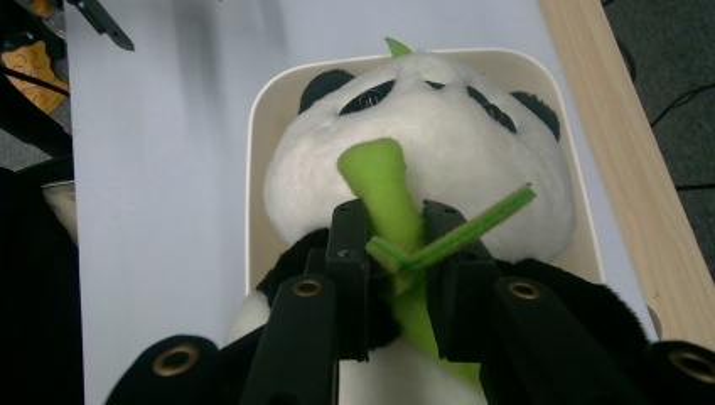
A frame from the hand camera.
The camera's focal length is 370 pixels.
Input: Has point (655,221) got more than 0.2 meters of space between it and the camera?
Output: yes
